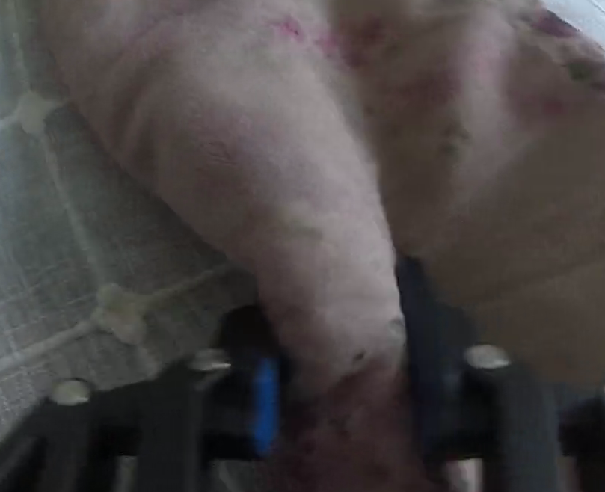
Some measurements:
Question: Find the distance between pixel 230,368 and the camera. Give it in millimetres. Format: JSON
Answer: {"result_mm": 83}

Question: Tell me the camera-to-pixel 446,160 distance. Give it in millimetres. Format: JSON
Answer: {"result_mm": 109}

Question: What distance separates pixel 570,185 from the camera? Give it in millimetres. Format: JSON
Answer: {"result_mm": 101}

